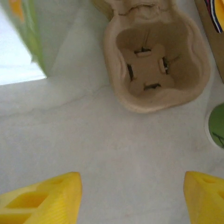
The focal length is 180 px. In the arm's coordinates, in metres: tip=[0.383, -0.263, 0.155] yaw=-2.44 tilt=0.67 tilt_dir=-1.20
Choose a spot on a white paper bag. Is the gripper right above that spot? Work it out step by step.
White paper bag: at (11, 42)
Where the gripper would land: (104, 161)
Gap right in the picture ≈ -0.076 m
Gap up in the picture ≈ 0.091 m
Picture right, in the arm's axes = (cos(yaw), sin(yaw)) = (cos(-2.44), sin(-2.44)) = (-0.764, -0.645)
Picture up, in the arm's axes = (-sin(yaw), cos(yaw)) = (0.645, -0.764)
Move = gap right × picture right + gap up × picture up = -0.076 × (-0.764, -0.645) + 0.091 × (0.645, -0.764) = (0.117, -0.021) m
Target = tip + move = (0.383, -0.263) + (0.117, -0.021) = (0.500, -0.284) m
Distance to move = √(0.117² + (-0.021)²) = 0.119 m
Lined up (within 0.02 m)? 0.119 ≥ 0.02, so no
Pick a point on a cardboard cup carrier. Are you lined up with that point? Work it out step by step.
Cardboard cup carrier: at (154, 60)
Where the gripper would land: (104, 161)
Gap right in the picture ≈ 0.057 m
Gap up in the picture ≈ 0.120 m
Picture right, in the arm's axes = (cos(yaw), sin(yaw)) = (cos(-2.44), sin(-2.44)) = (-0.764, -0.645)
Picture up, in the arm's axes = (-sin(yaw), cos(yaw)) = (0.645, -0.764)
Move = gap right × picture right + gap up × picture up = 0.057 × (-0.764, -0.645) + 0.120 × (0.645, -0.764) = (0.034, -0.128) m
Target = tip + move = (0.383, -0.263) + (0.034, -0.128) = (0.417, -0.391) m
Distance to move = √(0.034² + (-0.128)²) = 0.132 m
Lined up (within 0.02 m)? 0.132 ≥ 0.02, so no
